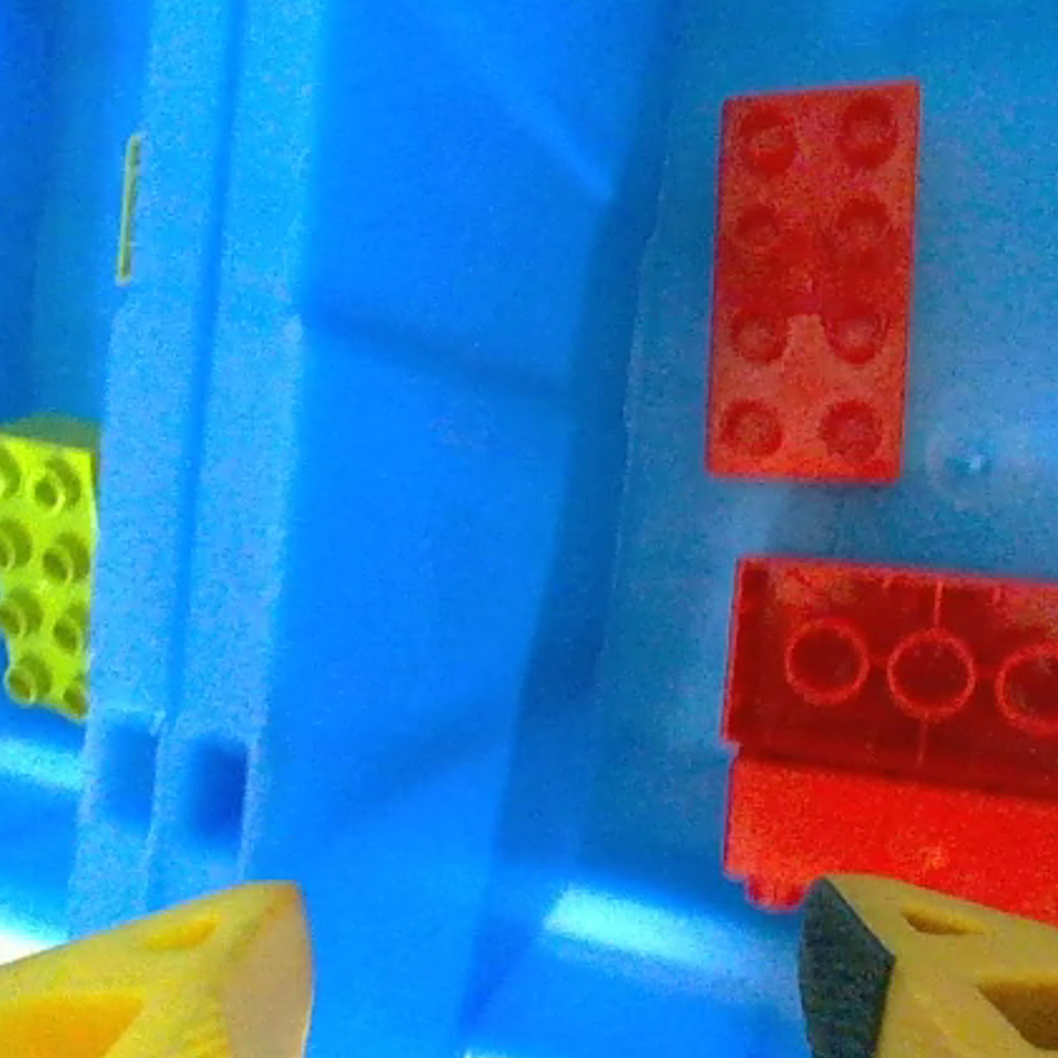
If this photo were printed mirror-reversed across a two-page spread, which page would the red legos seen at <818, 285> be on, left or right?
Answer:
left
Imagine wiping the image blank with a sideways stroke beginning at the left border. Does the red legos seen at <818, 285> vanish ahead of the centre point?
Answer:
no
